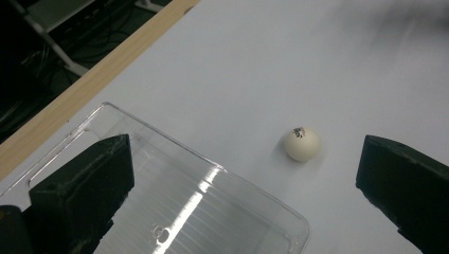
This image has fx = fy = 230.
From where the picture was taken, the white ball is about 0.258 m away.
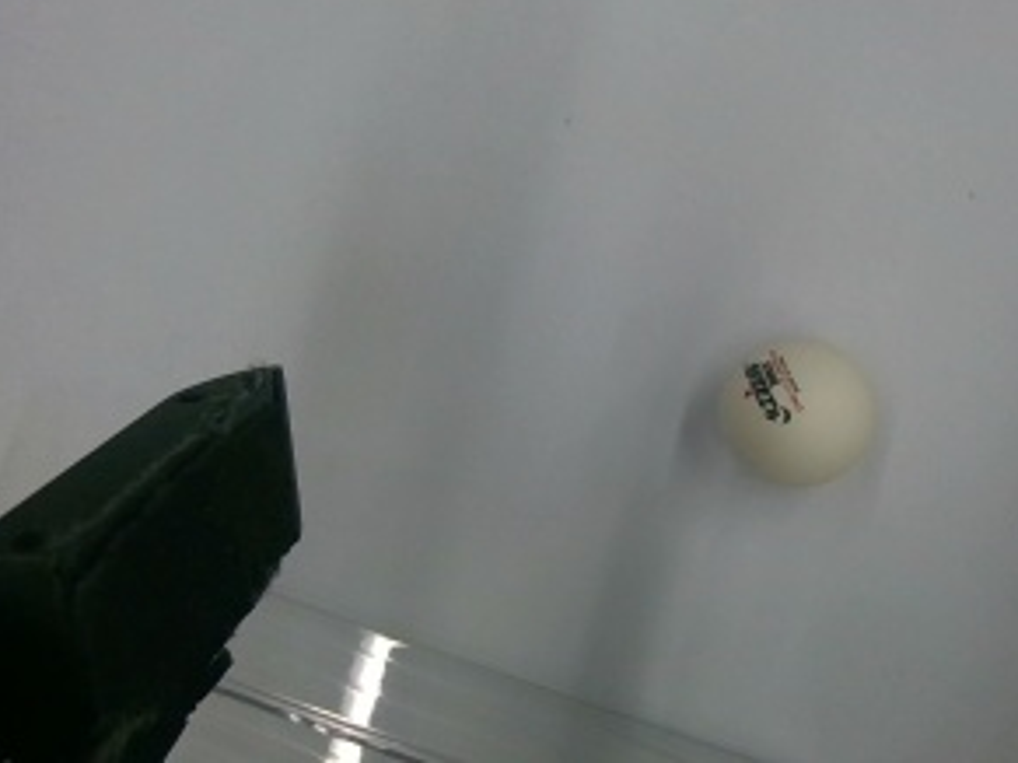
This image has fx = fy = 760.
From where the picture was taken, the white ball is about 0.189 m away.
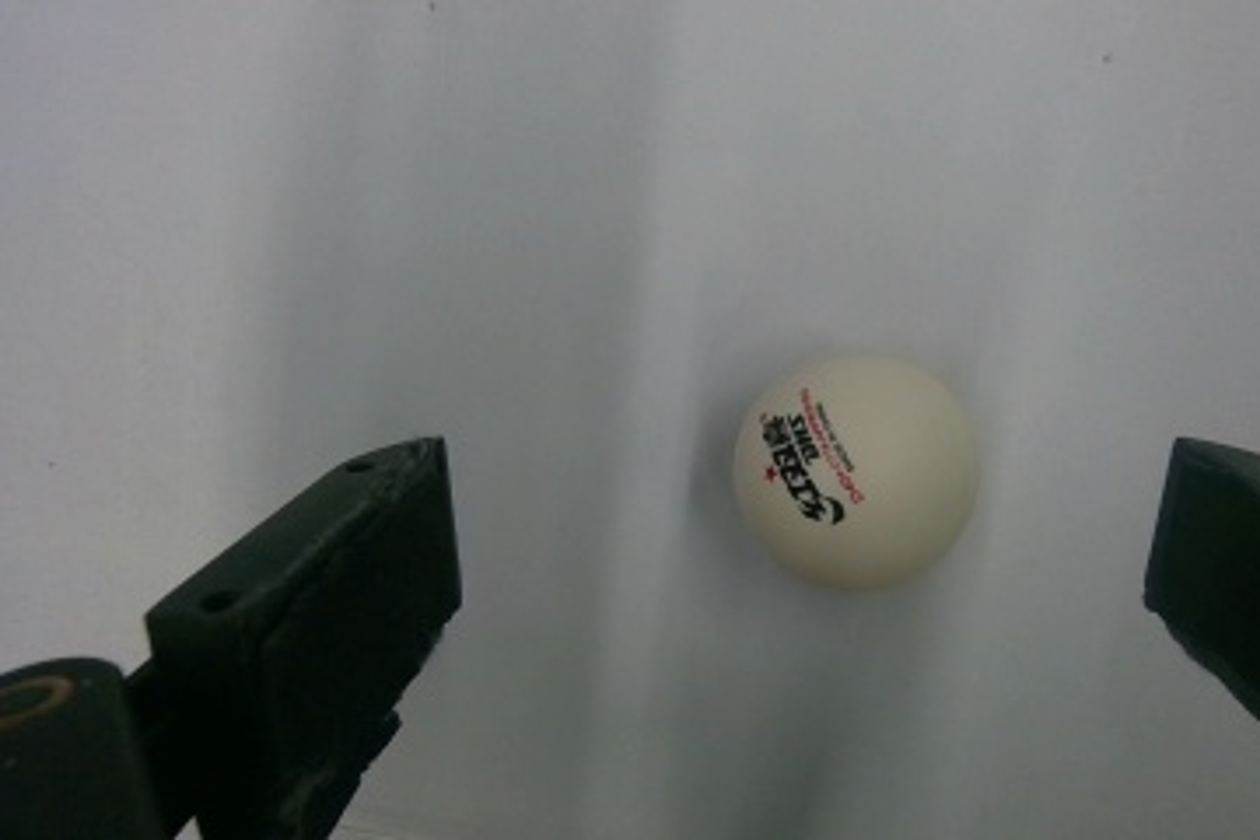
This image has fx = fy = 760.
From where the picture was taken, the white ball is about 0.114 m away.
